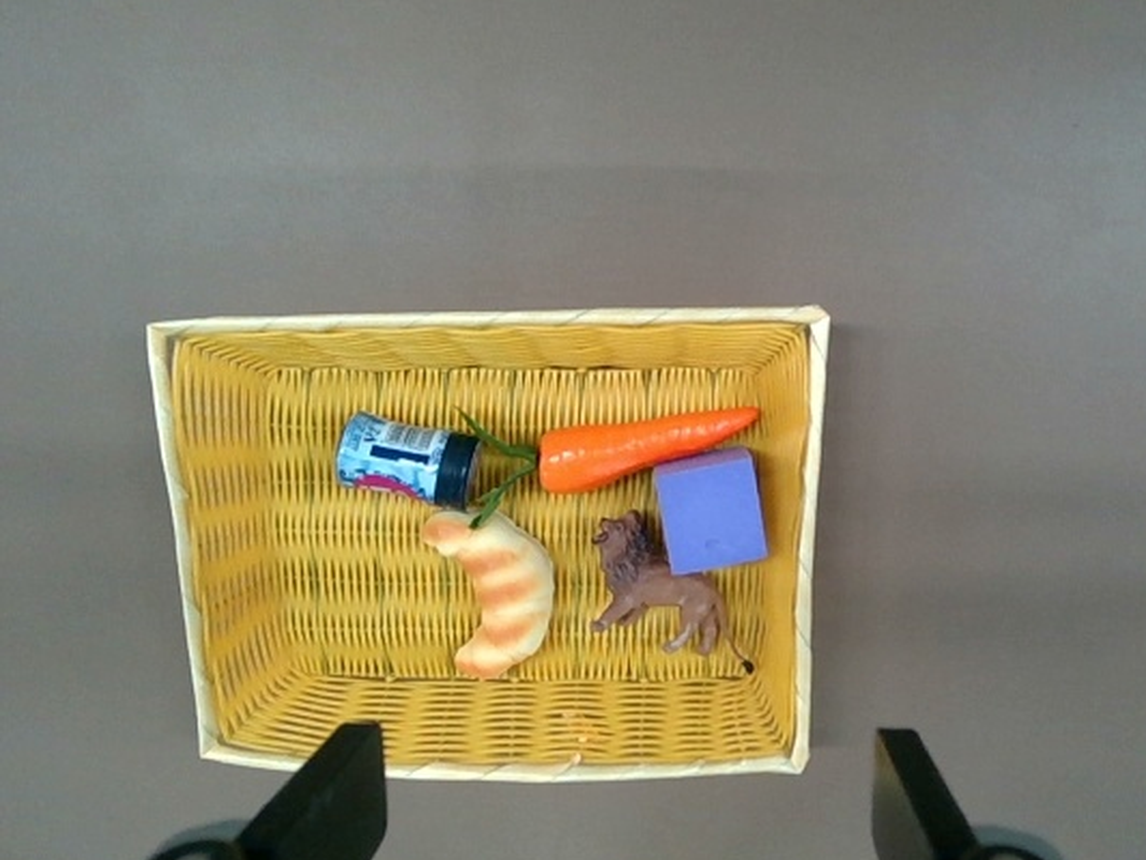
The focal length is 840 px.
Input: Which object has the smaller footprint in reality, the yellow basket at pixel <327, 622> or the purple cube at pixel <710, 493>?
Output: the purple cube
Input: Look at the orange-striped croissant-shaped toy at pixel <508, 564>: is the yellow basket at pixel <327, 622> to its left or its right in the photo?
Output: left
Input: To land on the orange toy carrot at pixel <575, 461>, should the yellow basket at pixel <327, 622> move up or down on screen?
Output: up
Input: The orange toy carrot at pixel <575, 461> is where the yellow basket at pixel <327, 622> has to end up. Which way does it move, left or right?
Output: right
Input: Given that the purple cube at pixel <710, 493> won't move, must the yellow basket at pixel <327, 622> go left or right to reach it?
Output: right
